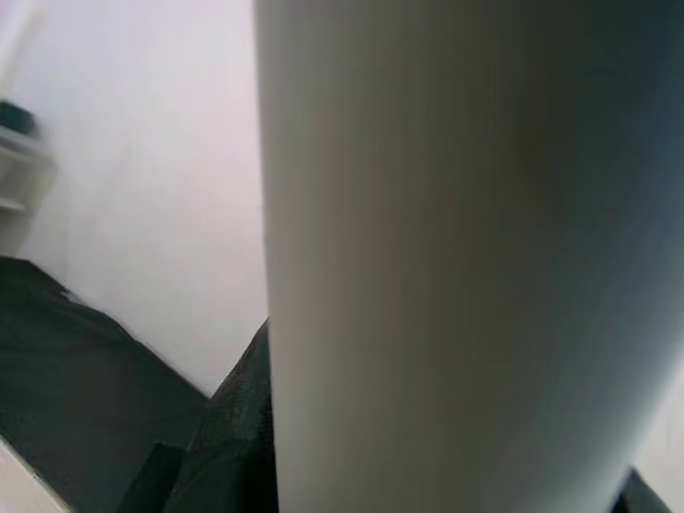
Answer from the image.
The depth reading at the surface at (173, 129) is 79.2 centimeters.
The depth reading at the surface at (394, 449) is 6.1 centimeters.
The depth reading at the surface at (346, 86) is 8.8 centimeters.
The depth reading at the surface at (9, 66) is 87.3 centimeters.
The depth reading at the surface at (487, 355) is 6.0 centimeters.
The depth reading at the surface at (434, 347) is 6.1 centimeters.
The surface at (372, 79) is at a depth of 8.4 centimeters.
